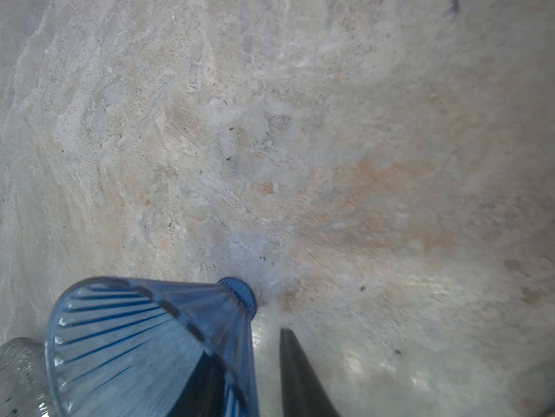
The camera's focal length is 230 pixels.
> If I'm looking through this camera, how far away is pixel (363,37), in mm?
The depth is 111mm.
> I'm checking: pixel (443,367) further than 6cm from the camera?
Yes
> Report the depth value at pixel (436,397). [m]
0.124m, roughly.
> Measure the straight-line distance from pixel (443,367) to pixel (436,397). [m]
0.016m or so.
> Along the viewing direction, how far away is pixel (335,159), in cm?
It's roughly 12.2cm from the lens.
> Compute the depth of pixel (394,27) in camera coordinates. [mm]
Close to 108mm.
